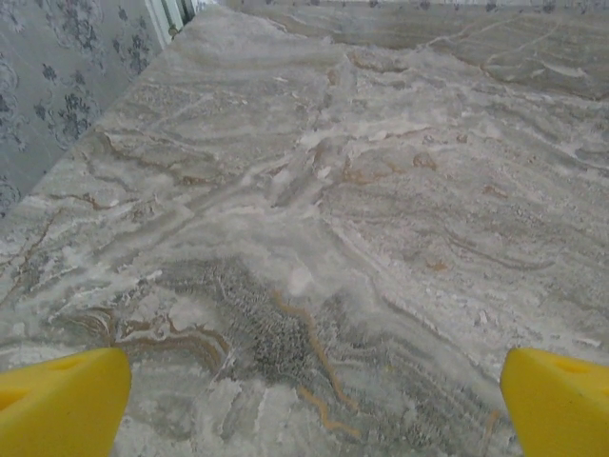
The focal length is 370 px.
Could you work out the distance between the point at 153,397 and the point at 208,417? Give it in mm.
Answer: roughly 25 mm
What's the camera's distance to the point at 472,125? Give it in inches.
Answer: roughly 9.6 in
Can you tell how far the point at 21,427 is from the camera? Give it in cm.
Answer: roughly 6.1 cm
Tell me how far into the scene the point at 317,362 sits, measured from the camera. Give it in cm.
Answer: roughly 15.4 cm
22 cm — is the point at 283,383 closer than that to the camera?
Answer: yes
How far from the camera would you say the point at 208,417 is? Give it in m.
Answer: roughly 0.143 m
